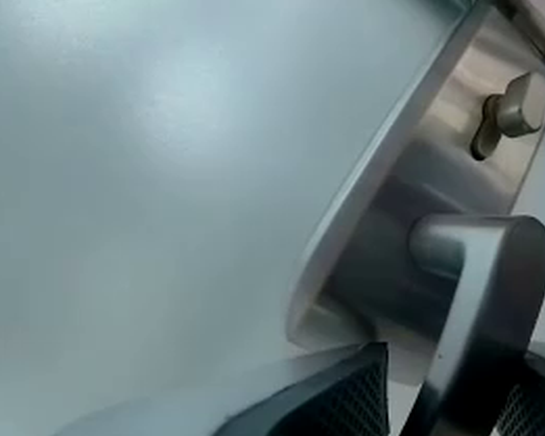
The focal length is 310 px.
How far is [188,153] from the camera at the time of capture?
127 millimetres

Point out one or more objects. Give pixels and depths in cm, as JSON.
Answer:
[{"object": "handle", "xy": [472, 328], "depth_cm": 6.5}]

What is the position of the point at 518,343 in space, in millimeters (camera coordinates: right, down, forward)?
(62, 37, 65)

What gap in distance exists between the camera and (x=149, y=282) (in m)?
0.129

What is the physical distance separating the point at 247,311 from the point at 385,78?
0.375ft

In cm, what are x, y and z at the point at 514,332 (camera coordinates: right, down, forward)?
(6.0, 3.4, 6.5)

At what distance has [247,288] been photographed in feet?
0.426

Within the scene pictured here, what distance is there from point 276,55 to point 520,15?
0.410 ft

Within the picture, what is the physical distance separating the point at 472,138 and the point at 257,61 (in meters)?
0.094

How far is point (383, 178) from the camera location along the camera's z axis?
0.375ft

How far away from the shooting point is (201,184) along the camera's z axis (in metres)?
0.127

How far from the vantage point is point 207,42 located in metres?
0.125

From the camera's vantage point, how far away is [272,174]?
12.7cm

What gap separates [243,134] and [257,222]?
0.034 meters

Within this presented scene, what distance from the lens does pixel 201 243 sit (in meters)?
0.128
